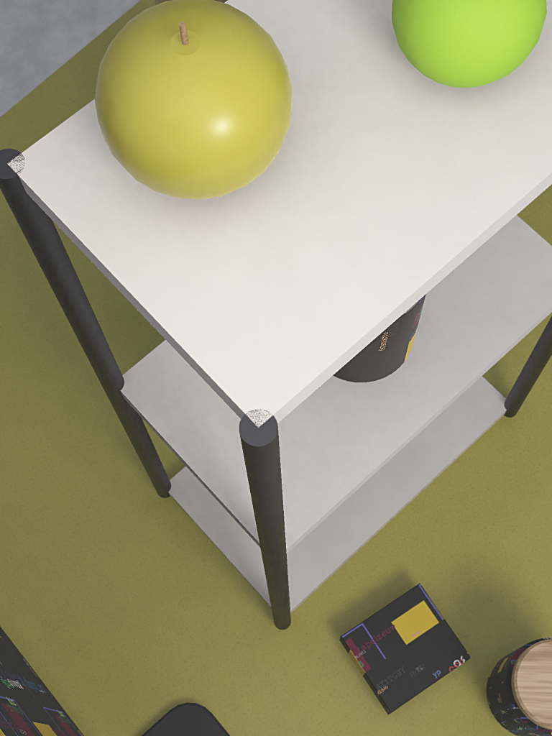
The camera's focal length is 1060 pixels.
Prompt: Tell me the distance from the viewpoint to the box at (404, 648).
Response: About 0.908 m

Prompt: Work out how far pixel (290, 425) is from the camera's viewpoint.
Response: About 0.706 m

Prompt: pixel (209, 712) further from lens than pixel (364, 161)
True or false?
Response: True

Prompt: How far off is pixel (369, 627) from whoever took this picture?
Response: About 0.915 m

